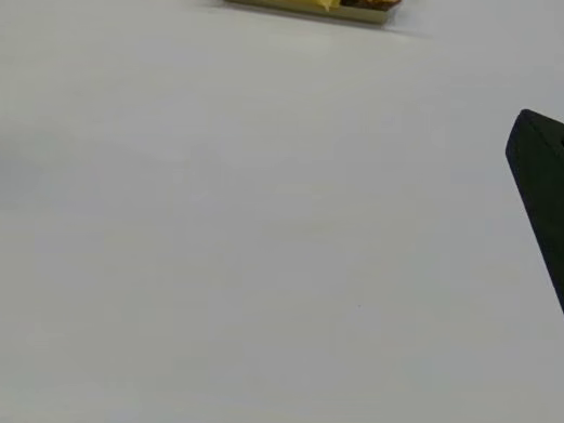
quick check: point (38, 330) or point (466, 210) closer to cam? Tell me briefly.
Point (38, 330) sits closer.
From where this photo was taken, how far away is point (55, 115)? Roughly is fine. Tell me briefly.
Approximately 35 centimeters.
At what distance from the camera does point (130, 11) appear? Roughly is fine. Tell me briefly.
Looks like 43 centimeters.
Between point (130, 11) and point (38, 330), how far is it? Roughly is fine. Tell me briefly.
Roughly 24 centimeters in a straight line.
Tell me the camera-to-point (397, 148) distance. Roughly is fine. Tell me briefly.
Roughly 37 centimeters from the viewpoint.
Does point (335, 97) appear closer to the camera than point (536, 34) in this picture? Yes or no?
yes
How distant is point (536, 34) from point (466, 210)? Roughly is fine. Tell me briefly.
Straight line: 18 centimeters.
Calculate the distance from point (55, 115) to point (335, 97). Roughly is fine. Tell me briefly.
Straight line: 15 centimeters.
